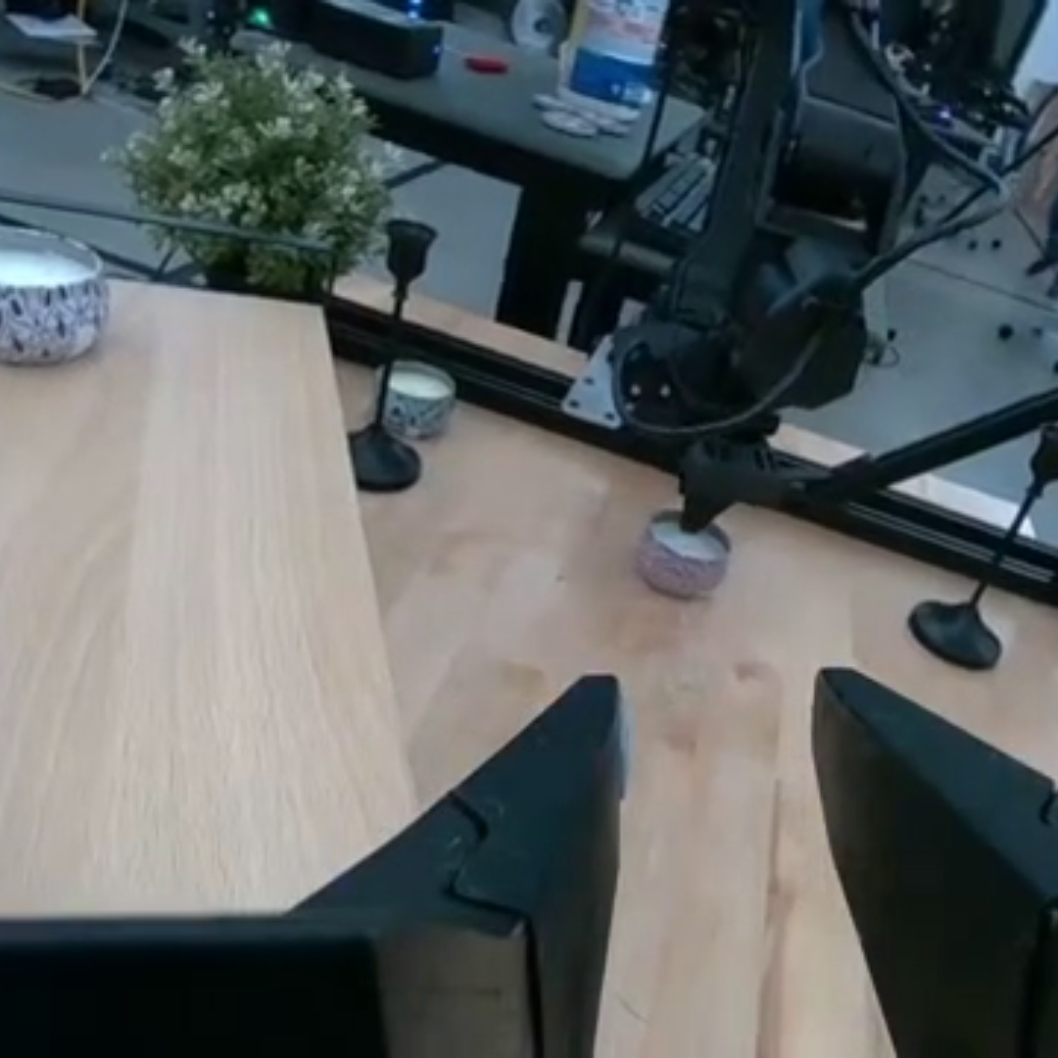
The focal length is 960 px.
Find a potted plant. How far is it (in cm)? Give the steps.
Position in the image: (251, 160)
Opposite edges: (202, 266), (320, 73)
Size in the image = √((320 − 202)² + (266 − 73)²) = 226 px
Physical size ≈ 15.0 cm
Depth = focal length × physical size ÷ size in the image = 960 × 15.0 ÷ 226 = 63.7 cm
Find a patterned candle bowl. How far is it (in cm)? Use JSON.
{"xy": [16, 280], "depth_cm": 36.0}
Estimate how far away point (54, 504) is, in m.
0.313
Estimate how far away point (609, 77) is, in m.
1.174
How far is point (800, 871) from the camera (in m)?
0.467
